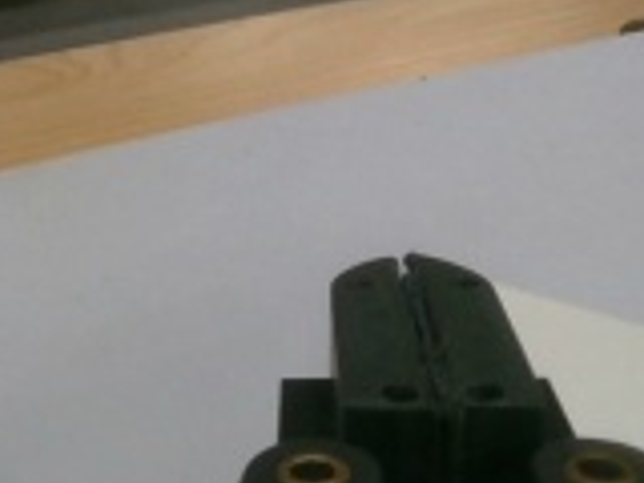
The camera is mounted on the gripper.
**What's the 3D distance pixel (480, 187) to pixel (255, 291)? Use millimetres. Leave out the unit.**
86

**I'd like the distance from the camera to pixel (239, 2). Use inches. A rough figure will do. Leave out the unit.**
65

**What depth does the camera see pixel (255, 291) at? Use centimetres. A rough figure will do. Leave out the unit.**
24

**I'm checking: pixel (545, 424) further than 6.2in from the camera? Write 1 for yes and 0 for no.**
0

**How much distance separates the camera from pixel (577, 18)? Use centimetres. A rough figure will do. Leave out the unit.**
41

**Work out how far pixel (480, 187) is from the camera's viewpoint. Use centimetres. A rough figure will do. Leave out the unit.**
28

